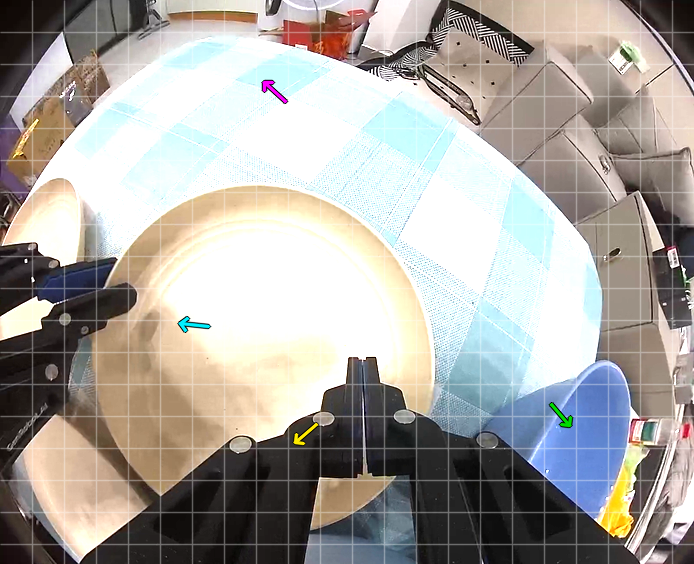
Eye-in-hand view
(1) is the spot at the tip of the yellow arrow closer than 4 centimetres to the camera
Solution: no
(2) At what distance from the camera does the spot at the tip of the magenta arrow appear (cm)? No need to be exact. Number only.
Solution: 18
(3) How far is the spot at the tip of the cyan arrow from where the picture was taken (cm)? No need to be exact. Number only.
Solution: 13
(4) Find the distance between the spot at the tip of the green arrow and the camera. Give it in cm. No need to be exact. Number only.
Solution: 15
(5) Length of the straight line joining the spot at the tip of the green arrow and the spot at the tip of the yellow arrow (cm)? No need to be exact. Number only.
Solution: 22
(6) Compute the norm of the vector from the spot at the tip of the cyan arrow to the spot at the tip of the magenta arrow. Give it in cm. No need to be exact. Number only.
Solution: 23
